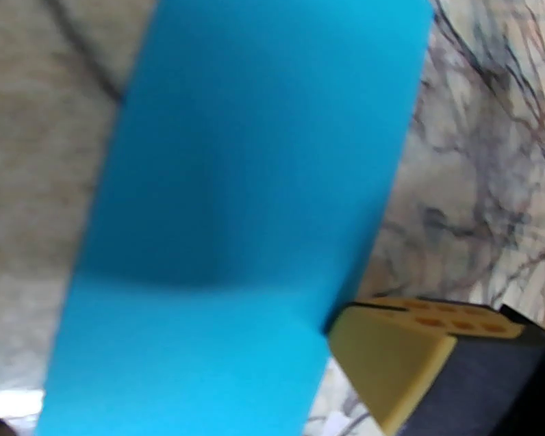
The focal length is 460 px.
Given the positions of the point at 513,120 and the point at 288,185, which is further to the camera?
the point at 513,120

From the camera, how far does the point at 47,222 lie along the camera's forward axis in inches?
3.05

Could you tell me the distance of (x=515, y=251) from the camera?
0.310 metres

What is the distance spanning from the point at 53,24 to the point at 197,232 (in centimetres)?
5.5

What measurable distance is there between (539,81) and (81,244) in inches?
13.44

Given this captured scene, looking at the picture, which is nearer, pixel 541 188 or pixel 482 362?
pixel 482 362

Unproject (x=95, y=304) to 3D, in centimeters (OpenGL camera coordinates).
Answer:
(-3.6, -1.8, -8.8)

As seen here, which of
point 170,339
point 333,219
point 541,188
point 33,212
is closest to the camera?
point 33,212

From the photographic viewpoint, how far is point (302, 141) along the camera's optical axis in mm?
119

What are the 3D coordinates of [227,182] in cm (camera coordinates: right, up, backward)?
(-1.0, 0.8, -10.5)

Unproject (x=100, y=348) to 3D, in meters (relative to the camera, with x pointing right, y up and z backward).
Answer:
(-0.037, -0.028, -0.091)

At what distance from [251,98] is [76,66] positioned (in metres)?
0.043

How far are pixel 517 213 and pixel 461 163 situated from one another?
13.0cm

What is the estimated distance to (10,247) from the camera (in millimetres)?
73

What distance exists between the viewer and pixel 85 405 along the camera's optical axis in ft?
0.299

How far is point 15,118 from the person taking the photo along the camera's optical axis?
0.227 ft

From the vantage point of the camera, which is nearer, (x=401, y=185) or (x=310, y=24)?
(x=310, y=24)

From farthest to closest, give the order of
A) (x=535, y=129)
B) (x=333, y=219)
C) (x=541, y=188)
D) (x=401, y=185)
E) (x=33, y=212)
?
(x=541, y=188) → (x=535, y=129) → (x=401, y=185) → (x=333, y=219) → (x=33, y=212)

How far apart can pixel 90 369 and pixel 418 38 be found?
0.149 m

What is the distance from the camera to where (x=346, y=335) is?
0.138m

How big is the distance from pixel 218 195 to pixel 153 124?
2.3cm

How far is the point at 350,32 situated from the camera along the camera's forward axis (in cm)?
12.4

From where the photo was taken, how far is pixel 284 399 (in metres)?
0.142
